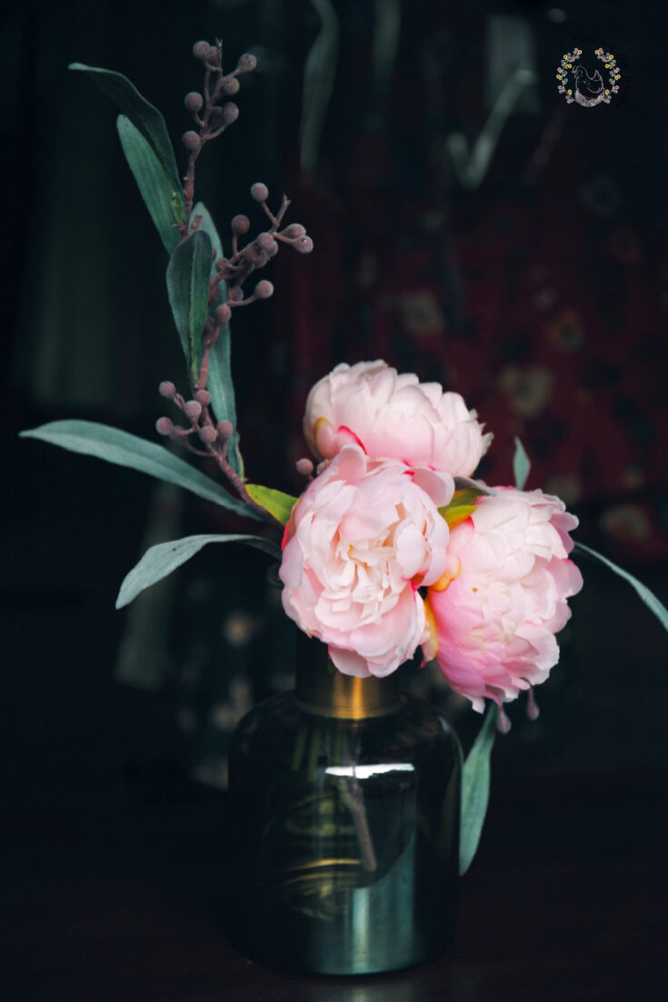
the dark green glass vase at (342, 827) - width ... 4.2 inches
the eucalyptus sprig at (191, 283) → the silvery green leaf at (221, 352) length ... 2.5 inches
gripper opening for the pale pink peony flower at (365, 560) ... 3.8 inches
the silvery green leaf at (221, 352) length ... 5.4 inches
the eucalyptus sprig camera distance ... 28.6 inches
